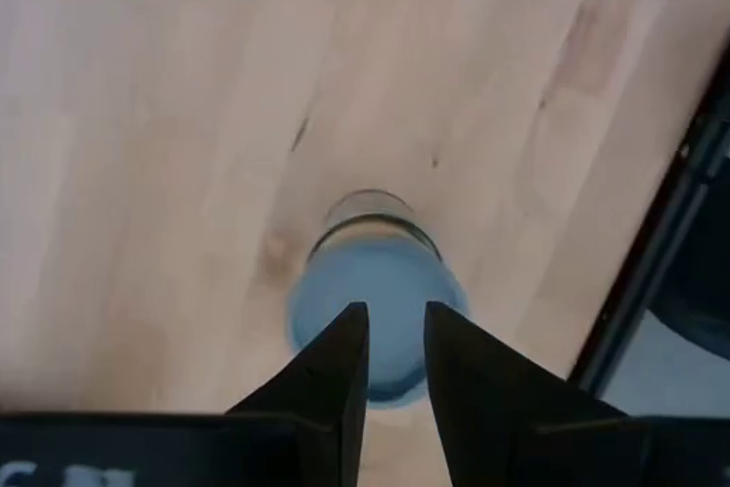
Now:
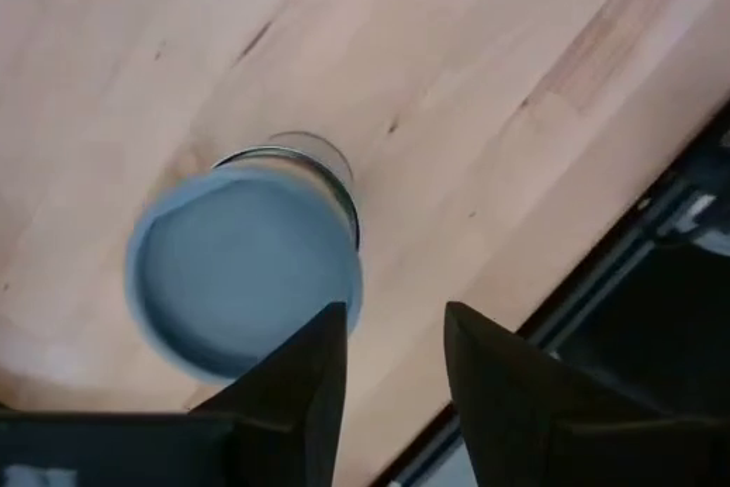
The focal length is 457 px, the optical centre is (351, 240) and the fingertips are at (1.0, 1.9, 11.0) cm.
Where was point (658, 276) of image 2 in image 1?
[725, 212]
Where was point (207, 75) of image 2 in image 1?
[270, 172]
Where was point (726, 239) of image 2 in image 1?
out of view
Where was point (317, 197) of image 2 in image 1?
[406, 244]
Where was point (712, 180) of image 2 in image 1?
out of view
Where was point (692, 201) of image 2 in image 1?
out of view
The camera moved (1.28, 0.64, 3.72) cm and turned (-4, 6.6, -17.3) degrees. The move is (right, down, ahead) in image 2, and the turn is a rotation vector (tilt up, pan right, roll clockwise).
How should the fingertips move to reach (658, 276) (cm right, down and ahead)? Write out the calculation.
Match in image 1: (725, 212)
Lens distortion: small
Corrected for the turn = (725, 212) rotated by (4, -6.6, 17.3) degrees = (641, 280)
Disparity in x = 641 − 658 = -17 px
Pixels from centre = 641 − 351 = 290 px
Depth = (focal length × move right − pixels from centre × move ahead) ÷ disparity = (457 × 1.28 − 290 × 3.72) ÷ (-17) = (584.96 − 1078.8) ÷ (-17) = -493.84 ÷ (-17) = 29.0 cm
Right of the camera ≈ 19.8 cm
Down from the camera ≈ 2.3 cm
Offset = (right, down, depth) − fingertips = (19.8, 2.3, 29.0) − (1.0, 1.9, 11.0) = (18.8, 0.4, 18.0) cm
Between the fingers? no
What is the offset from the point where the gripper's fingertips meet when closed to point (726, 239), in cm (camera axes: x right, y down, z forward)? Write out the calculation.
Match in image 1: out of view, so can't triangulate
Depth by eye ≈ 25.3 cm
Right of the camera ≈ 21.1 cm
Down from the camera ≈ 0.0 cm
Offset = (right, down, depth) − fingertips = (21.1, 0.0, 25.3) − (1.0, 1.9, 11.0) = (20.1, -1.9, 14.3) cm
Between the fingers? no
